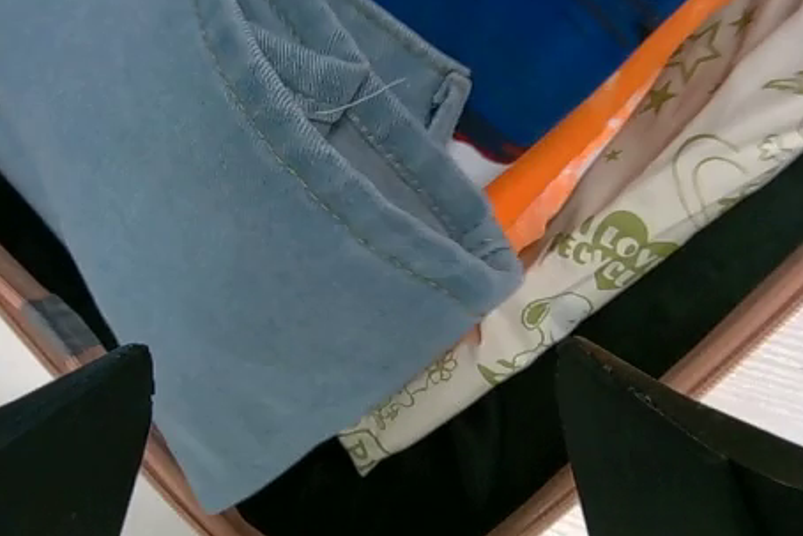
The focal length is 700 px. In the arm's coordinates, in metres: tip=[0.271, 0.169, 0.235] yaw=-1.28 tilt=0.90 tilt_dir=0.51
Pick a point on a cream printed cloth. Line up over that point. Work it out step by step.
Cream printed cloth: at (694, 174)
Going straight down, the gripper lands at: (485, 301)
Gap right in the image ~ 0.083 m
Gap up in the image ~ 0.048 m
Image right, in the arm's axes = (cos(yaw), sin(yaw)) = (cos(-1.28), sin(-1.28)) = (0.287, -0.958)
Image up, in the arm's axes = (-sin(yaw), cos(yaw)) = (0.958, 0.287)
Move = gap right * image right + gap up * image up = 0.083 * (0.287, -0.958) + 0.048 * (0.958, 0.287) = (0.070, -0.066) m
Goal = tip + move = (0.271, 0.169) + (0.070, -0.066) = (0.341, 0.103) m
Length of the move = sqrt(0.070**2 + (-0.066)**2) = 0.096 m
Lined up before moving (within 0.02 m)? 0.096 >= 0.02, so no
